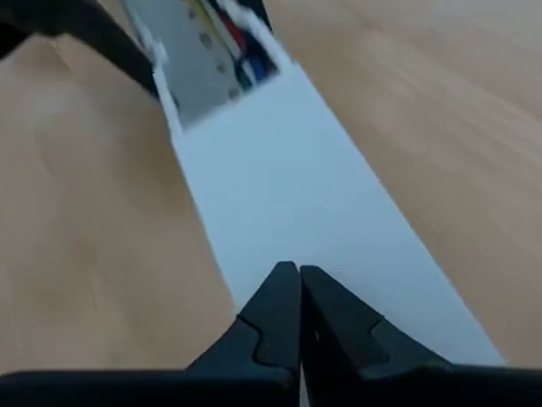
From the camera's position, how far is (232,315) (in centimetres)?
18.7

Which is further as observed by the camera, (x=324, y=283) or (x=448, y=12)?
(x=448, y=12)

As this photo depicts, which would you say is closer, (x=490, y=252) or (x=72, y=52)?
(x=490, y=252)

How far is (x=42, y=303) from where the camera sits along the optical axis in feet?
0.719

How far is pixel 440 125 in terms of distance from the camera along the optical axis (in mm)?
200

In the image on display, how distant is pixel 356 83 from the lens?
0.738 ft

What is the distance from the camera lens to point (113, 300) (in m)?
0.207

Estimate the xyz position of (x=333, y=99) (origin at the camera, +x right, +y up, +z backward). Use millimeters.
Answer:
(32, 53, -224)

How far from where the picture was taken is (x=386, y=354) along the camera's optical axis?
0.208ft

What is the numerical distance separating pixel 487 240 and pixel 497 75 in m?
0.082

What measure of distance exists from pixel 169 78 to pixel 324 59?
10.1cm

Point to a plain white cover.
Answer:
(276,181)

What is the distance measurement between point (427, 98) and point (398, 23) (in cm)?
5.4

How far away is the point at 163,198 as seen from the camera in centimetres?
22.7

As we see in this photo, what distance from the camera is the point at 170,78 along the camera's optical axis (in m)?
0.171

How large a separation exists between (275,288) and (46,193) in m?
0.218

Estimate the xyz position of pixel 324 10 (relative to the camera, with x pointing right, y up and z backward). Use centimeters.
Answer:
(3.1, 11.3, -25.7)

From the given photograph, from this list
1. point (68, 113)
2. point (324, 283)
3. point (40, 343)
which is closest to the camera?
point (324, 283)
